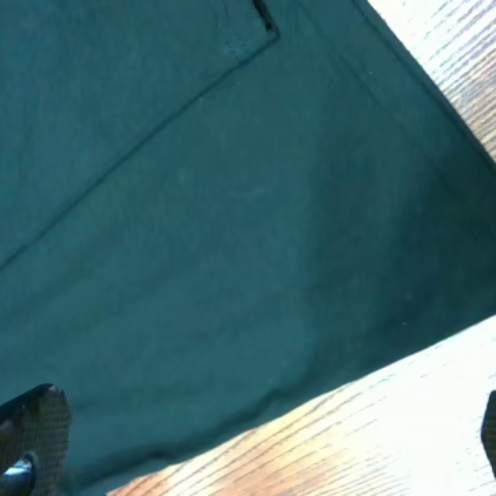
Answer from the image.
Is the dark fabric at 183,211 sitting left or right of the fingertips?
left

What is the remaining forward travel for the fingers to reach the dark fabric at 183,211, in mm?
166 millimeters

